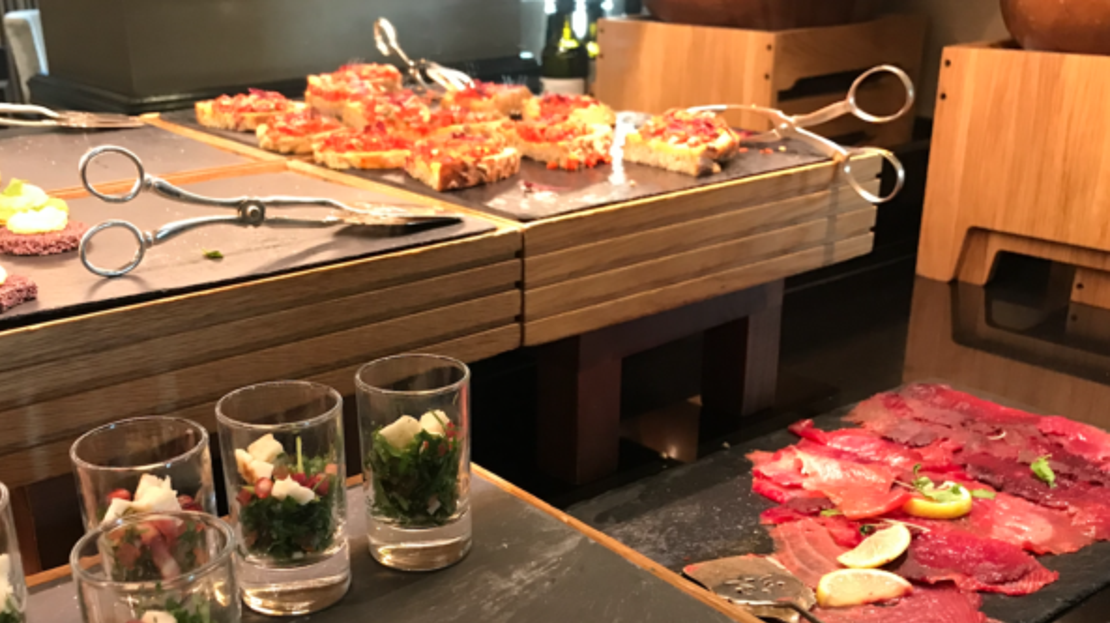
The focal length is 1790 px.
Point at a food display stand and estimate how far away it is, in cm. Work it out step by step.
Pixel: (652, 274)
Edge pixels: (158, 122), (871, 246)
Span in the image = sqrt((871 - 158)^2 + (246 - 122)^2) = 724 px
Physical span ≈ 45.4 cm
Distance from the camera = focal length * physical span / span in the image = 1790 * 45.4 / 724 = 112.2 cm
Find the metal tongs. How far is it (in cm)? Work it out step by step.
Pixel: (238, 216)
Edge pixels: (85, 186), (459, 216)
Span in the image = sqrt((459 - 85)^2 + (216 - 186)^2) = 375 px
Physical span ≈ 20.7 cm
Distance from the camera = focal length * physical span / span in the image = 1790 * 20.7 / 375 = 98.8 cm
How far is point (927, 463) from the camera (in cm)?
110.7
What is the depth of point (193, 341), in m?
0.902
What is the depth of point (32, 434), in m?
0.866
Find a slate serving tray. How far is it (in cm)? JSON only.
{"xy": [116, 251], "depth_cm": 96.8}
